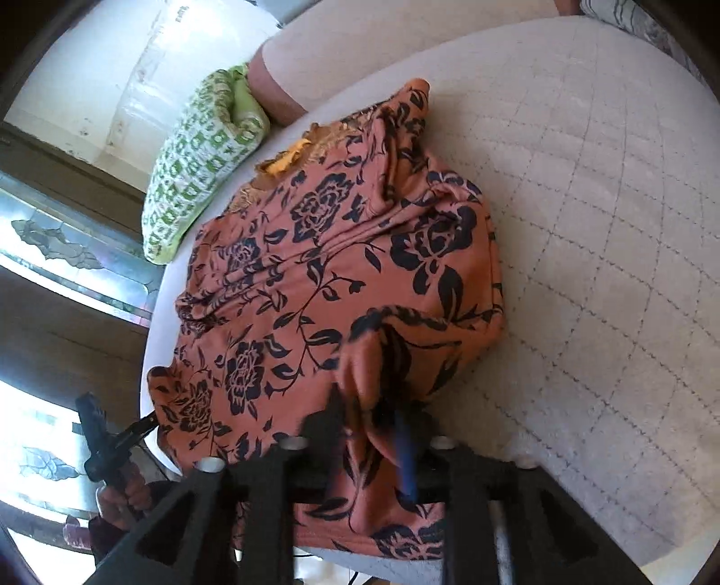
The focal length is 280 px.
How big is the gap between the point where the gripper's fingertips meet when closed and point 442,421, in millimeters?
45

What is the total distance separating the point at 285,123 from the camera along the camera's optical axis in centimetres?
52.3

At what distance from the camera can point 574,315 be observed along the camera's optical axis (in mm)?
113

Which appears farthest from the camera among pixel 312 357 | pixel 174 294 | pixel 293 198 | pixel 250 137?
pixel 174 294

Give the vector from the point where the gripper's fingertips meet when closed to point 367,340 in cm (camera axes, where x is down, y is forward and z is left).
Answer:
(-2.8, -3.3, 0.0)

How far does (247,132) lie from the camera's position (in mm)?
447

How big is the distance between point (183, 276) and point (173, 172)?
267 millimetres

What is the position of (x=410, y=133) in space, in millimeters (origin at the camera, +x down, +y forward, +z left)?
(-148, 188, -38)

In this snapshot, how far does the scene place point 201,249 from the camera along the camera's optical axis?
380 millimetres

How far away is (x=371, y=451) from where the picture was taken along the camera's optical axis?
0.109 m

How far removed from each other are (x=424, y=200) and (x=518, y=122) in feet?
0.434

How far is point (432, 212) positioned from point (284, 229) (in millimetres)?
160

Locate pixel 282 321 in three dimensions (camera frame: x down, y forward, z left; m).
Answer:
(0.005, 0.223, 0.068)

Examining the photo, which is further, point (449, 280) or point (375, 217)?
point (375, 217)

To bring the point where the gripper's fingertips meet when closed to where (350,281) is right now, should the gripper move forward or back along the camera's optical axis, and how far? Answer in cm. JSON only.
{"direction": "forward", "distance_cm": 6.4}

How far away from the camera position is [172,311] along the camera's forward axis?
0.519 meters

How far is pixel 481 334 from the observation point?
0.120m

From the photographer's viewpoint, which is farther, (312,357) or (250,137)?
(250,137)

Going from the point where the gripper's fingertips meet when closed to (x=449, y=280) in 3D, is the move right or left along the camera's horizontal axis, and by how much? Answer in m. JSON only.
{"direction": "right", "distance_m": 0.041}

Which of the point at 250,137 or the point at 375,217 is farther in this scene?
the point at 250,137

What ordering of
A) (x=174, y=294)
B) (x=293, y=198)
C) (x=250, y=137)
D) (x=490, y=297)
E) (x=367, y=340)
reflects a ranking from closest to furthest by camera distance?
(x=367, y=340) → (x=490, y=297) → (x=293, y=198) → (x=250, y=137) → (x=174, y=294)

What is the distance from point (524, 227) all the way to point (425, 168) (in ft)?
0.264

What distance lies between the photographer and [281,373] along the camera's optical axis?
0.657 feet

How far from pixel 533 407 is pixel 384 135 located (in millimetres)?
216

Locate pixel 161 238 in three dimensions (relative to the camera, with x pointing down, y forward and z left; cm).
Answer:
(-20.7, 57.8, 54.5)

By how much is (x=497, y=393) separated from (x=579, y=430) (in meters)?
0.049

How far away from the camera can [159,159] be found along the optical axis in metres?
0.500
